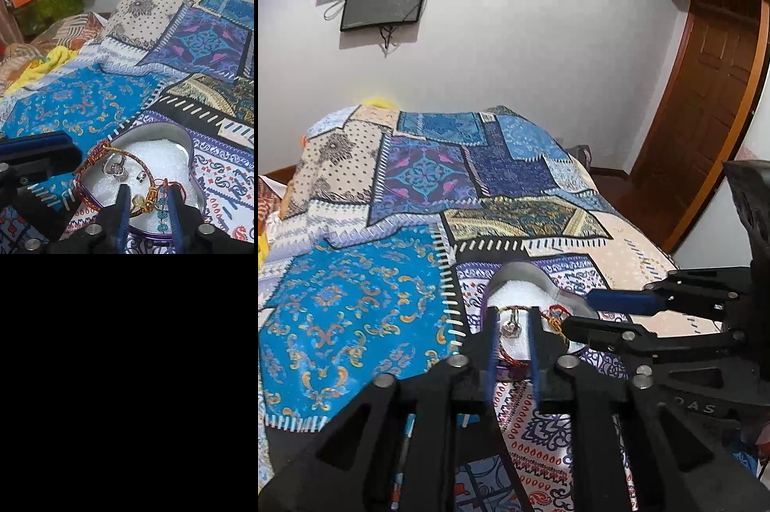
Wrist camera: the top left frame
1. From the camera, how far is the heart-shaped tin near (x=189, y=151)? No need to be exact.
approx. 161 millimeters
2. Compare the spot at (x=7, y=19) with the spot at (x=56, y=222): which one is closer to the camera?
the spot at (x=56, y=222)
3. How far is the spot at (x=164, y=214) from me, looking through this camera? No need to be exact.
approx. 134 millimeters
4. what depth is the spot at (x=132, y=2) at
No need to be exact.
approx. 519 millimeters
